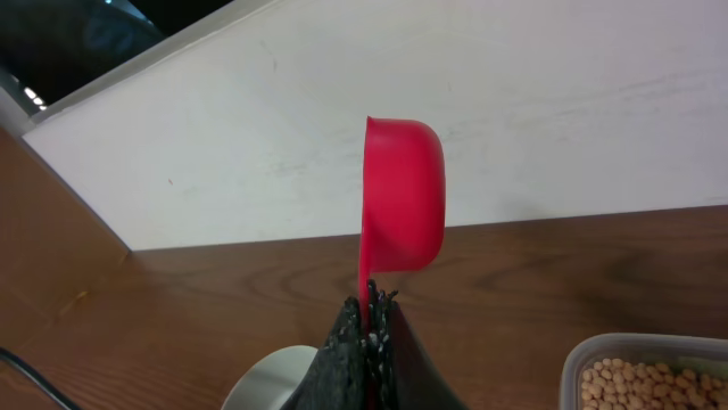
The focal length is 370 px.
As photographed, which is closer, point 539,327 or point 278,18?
point 539,327

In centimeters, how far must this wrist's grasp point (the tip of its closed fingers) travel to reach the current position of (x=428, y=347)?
33.4

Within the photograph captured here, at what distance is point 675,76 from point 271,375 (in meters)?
0.48

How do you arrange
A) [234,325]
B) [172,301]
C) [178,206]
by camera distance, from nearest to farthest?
[234,325], [172,301], [178,206]

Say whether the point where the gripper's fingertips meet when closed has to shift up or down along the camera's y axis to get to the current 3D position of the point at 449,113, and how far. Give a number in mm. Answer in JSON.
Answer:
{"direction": "up", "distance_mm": 141}

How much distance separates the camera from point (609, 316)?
34.8 cm

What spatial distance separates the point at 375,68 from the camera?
0.44 meters

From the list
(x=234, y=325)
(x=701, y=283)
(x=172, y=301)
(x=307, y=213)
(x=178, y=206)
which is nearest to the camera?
(x=701, y=283)

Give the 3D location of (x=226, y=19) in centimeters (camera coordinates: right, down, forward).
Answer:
(-17.2, -23.6, 47.4)

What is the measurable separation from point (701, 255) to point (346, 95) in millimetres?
416

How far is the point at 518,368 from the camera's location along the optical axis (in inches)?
13.47

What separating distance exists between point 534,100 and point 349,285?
13.03 inches

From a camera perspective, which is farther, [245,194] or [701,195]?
[245,194]

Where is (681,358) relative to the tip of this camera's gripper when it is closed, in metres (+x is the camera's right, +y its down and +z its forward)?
(0.213, 0.068, 0.148)

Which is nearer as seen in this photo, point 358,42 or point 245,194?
point 358,42

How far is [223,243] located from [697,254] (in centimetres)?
75.3

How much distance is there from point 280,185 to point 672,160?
0.52 m

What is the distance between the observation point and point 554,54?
1.201 ft

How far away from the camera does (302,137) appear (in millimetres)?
536

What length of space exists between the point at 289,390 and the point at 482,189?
0.33 meters

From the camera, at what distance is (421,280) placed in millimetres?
480

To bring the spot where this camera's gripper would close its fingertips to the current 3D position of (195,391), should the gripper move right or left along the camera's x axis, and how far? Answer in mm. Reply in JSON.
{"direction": "left", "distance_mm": 216}

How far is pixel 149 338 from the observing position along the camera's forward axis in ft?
2.02

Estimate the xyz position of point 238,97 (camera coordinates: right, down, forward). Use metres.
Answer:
(-0.176, -0.152, 0.532)

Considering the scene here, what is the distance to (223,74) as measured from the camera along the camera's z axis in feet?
1.69

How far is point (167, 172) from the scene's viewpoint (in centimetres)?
70.2

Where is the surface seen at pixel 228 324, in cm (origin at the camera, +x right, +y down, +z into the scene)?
(-20.3, 18.6, 56.3)
